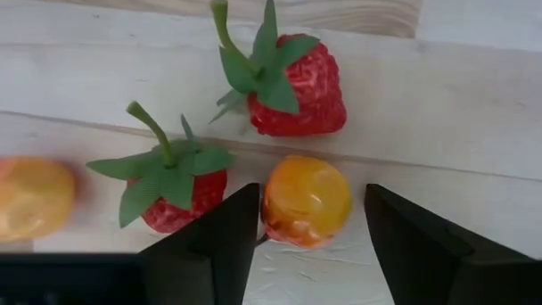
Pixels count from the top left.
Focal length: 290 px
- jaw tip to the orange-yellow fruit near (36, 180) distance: 9.8 cm
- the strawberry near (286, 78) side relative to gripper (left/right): left
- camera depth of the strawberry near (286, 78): 7.6 cm
